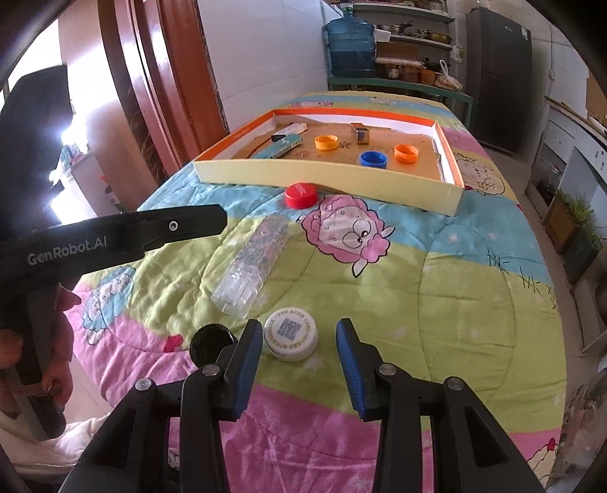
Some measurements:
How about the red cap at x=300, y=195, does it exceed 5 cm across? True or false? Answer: false
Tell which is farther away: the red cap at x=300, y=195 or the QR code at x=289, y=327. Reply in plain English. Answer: The red cap, it's more distant.
